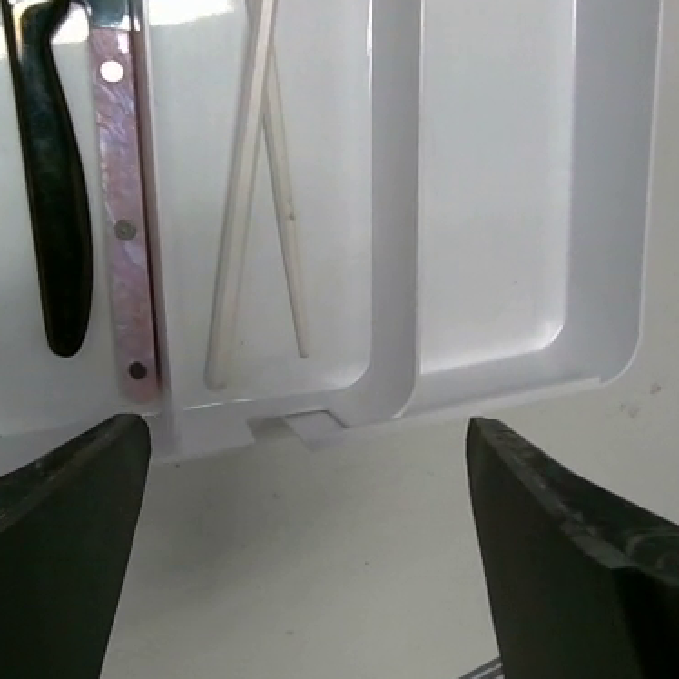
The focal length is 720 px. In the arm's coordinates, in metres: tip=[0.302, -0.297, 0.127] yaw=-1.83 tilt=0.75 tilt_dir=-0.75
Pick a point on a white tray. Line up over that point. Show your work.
White tray: pixel (471, 55)
Where the gripper would land: (191, 335)
Gap right in the image ≈ 0.105 m
Gap up in the image ≈ 0.096 m
Image right, in the arm's axes = (cos(yaw), sin(yaw)) = (cos(-1.83), sin(-1.83)) = (-0.256, -0.967)
Image up, in the arm's axes = (-sin(yaw), cos(yaw)) = (0.967, -0.256)
Move = gap right * image right + gap up * image up = 0.105 * (-0.256, -0.967) + 0.096 * (0.967, -0.256) = (0.066, -0.126) m
New position = tip + move = (0.302, -0.297) + (0.066, -0.126) = (0.368, -0.423) m
Length of the move = sqrt(0.066^2 + (-0.126)^2) = 0.142 m
Lined up before the move (within 0.02 m)? 0.142 >= 0.02, so no
